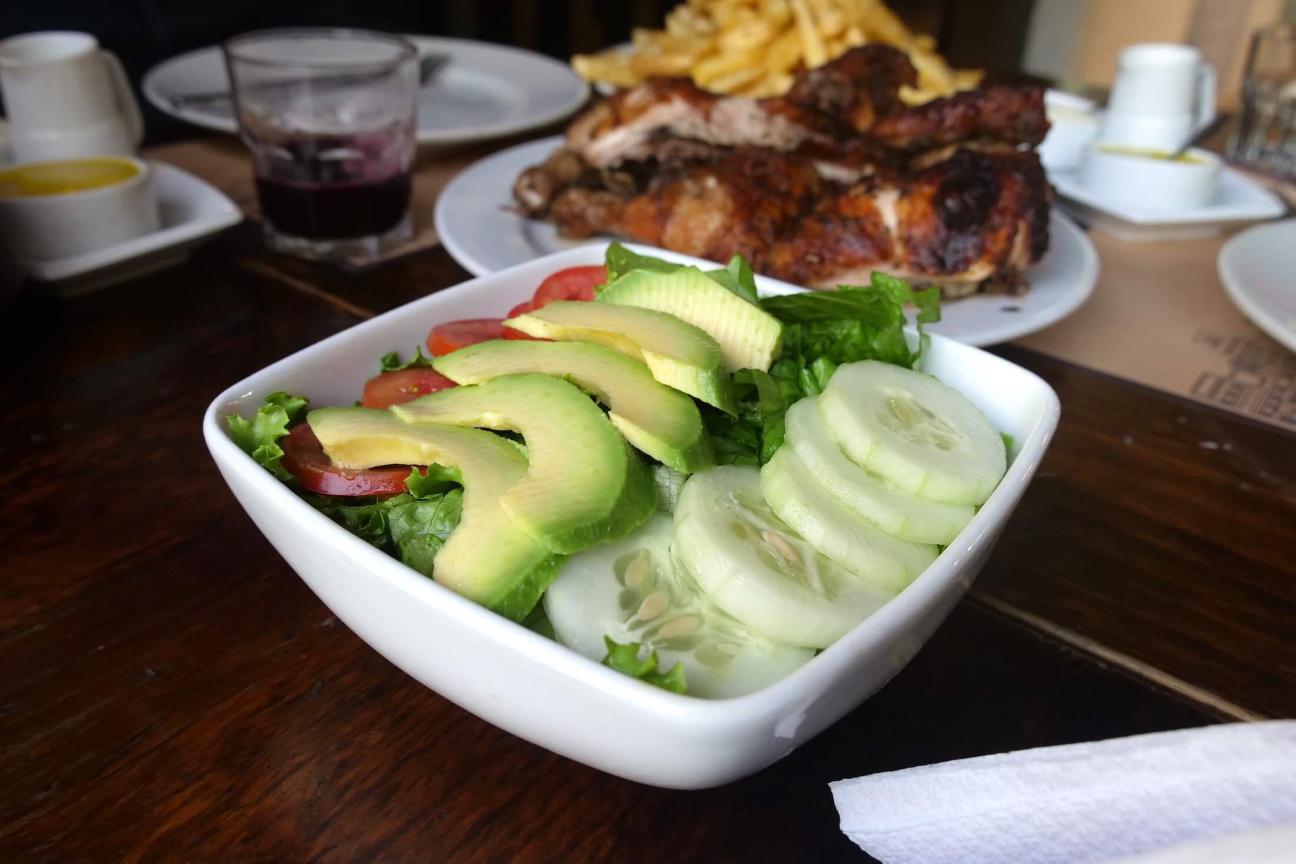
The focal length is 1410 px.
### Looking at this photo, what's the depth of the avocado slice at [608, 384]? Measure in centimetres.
32.5

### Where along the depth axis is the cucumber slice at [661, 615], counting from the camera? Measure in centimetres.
29.2

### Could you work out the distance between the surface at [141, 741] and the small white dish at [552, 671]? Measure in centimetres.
11.0

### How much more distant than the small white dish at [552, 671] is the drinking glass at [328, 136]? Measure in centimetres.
26.7

